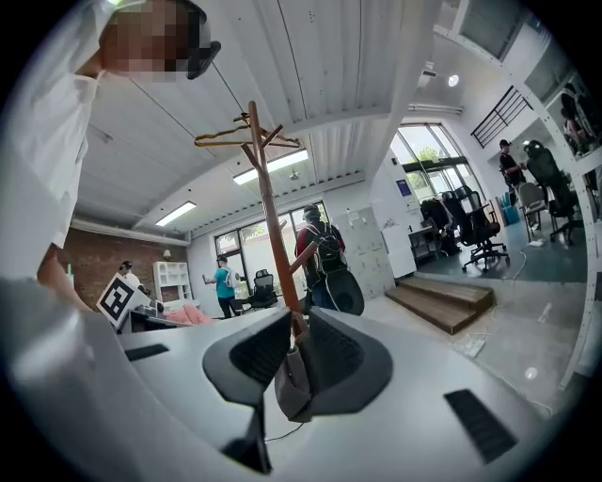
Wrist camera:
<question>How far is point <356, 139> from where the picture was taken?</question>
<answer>219.0cm.</answer>
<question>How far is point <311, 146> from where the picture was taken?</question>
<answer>218.1cm.</answer>
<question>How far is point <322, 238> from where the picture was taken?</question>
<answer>139.9cm.</answer>
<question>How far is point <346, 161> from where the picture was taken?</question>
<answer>278.3cm.</answer>
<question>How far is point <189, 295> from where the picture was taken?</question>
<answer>342.2cm.</answer>
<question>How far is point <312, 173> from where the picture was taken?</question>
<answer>297.8cm.</answer>
